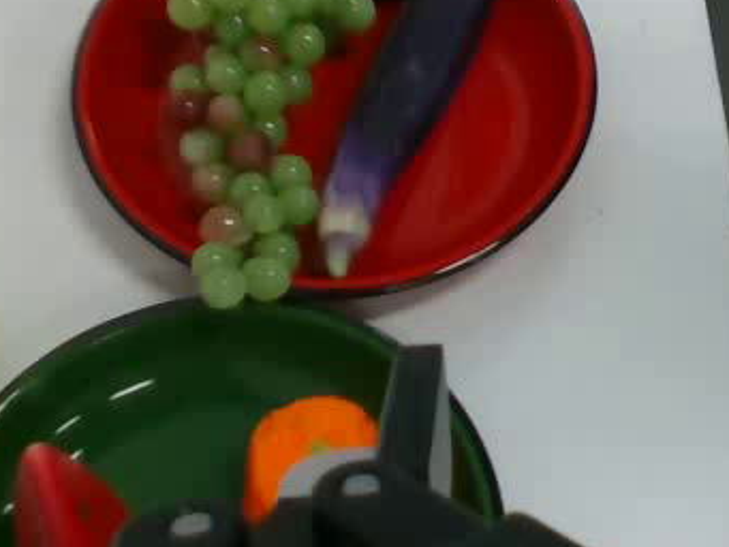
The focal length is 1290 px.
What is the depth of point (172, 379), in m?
0.538
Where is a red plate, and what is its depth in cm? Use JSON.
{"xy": [505, 148], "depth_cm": 61.9}
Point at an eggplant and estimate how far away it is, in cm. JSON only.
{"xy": [424, 58], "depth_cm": 60.0}
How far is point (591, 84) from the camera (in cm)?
60.0
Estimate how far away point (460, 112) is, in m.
0.628
